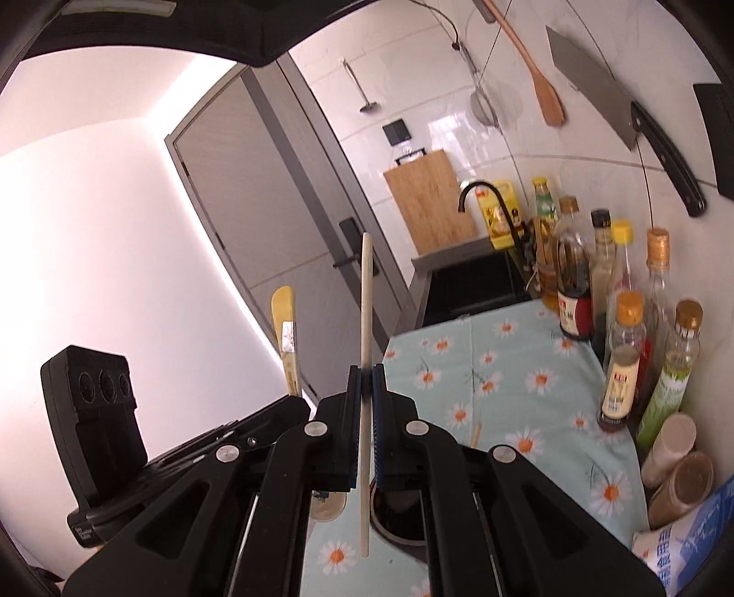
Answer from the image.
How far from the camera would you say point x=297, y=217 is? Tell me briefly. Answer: Roughly 123.6 cm.
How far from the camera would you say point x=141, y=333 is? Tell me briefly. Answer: Roughly 101.1 cm.
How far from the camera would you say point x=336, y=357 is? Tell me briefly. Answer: Roughly 159.5 cm.
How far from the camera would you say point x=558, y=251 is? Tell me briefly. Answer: Roughly 37.9 cm.
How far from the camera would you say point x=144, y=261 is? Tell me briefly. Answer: Roughly 107.9 cm.
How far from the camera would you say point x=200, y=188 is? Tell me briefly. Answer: Roughly 127.4 cm.
